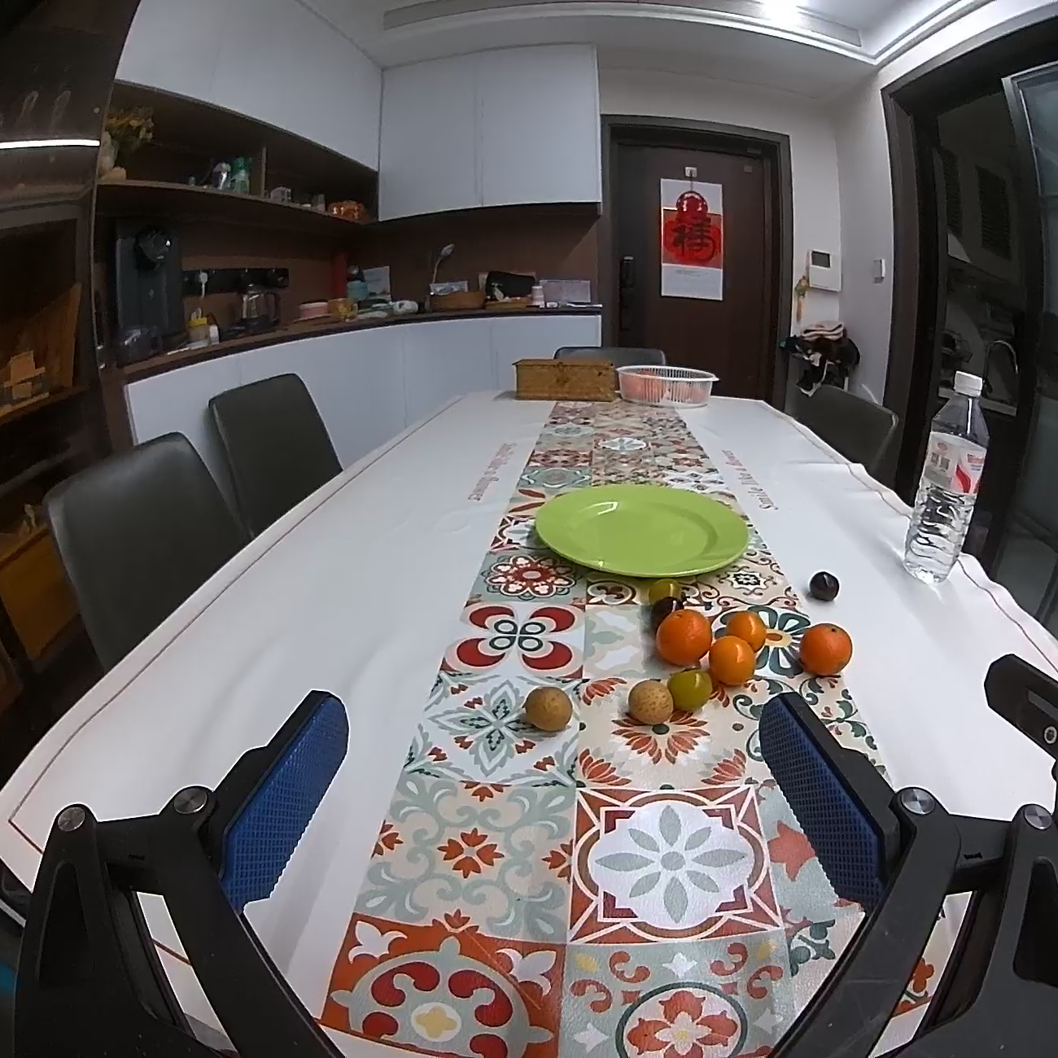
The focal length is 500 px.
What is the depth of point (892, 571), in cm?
44.8
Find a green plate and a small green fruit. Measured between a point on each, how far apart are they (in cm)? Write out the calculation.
Green plate: at (640, 530), depth ≈ 52.3 cm
Small green fruit: at (691, 688), depth ≈ 28.9 cm
Offset in the image plane ≈ 10.7 cm
Depth offset = 52.3 − 28.9 = 23.4 cm
Straight-line distance = √(offset in the image plane² + depth offset²) = √(10.7² + 23.4²) = 25.7 cm
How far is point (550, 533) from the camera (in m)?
0.49
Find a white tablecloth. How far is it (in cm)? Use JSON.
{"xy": [365, 554], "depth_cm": 49.6}
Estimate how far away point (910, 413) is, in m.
1.69
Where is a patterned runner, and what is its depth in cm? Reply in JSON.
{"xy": [664, 854], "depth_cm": 20.9}
